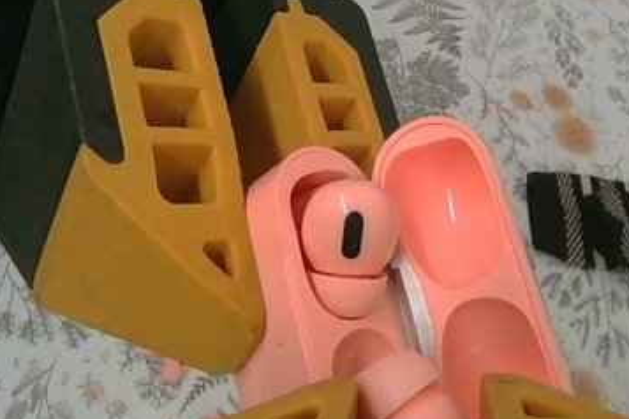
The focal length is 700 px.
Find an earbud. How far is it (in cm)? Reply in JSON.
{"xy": [349, 220], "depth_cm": 10.4}
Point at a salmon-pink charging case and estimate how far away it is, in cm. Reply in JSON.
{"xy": [458, 235], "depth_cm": 11.6}
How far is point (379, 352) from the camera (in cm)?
10.9
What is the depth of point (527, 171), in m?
0.566
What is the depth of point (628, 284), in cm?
53.5
